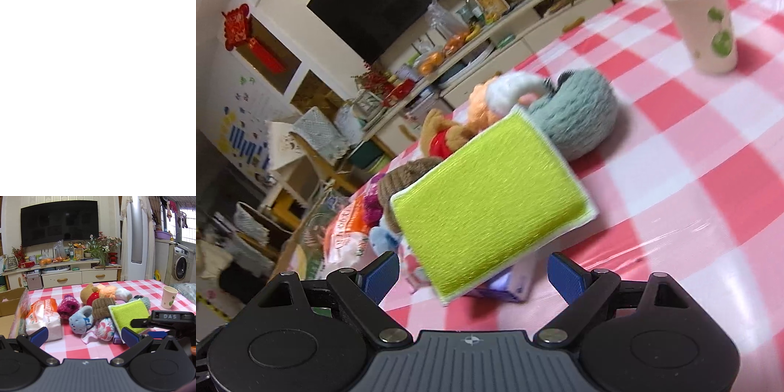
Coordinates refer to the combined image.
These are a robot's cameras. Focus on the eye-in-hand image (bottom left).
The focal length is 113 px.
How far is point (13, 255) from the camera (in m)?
1.242
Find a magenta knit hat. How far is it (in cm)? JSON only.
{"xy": [68, 307], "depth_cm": 30.5}
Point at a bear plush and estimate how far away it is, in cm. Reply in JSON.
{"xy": [90, 294], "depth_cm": 36.6}
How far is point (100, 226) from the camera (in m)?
1.366
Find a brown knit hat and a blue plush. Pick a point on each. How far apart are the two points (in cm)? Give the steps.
Brown knit hat: at (101, 308), depth ≈ 26.8 cm
Blue plush: at (81, 321), depth ≈ 27.0 cm
Offset across the image ≈ 5.8 cm
Depth offset = 27.0 - 26.8 = 0.2 cm
Total distance = √(offset across the image² + depth offset²) = √(5.8² + 0.2²) = 5.8 cm
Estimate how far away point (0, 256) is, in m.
1.243
